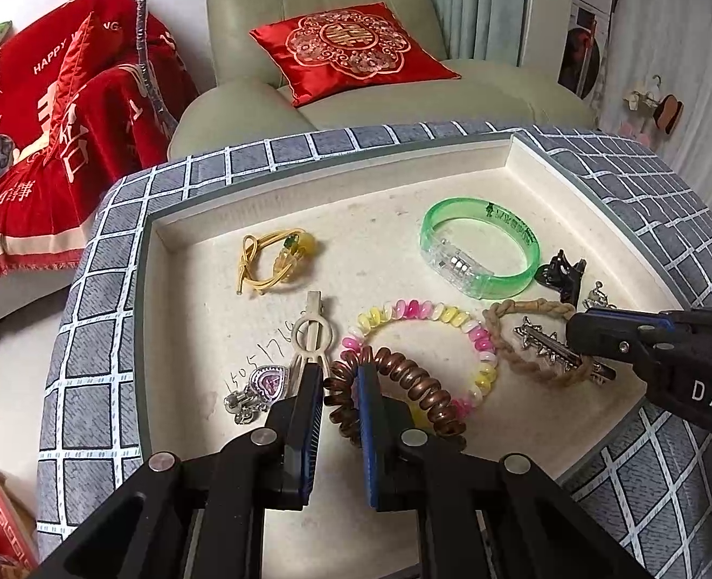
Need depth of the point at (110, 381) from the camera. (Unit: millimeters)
about 142 mm
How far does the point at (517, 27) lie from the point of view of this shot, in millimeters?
about 754 mm
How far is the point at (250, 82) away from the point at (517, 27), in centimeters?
about 88.9 cm
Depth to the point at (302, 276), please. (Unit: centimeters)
about 18.1 cm
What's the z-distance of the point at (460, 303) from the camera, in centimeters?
about 17.0 cm
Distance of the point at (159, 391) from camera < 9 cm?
no
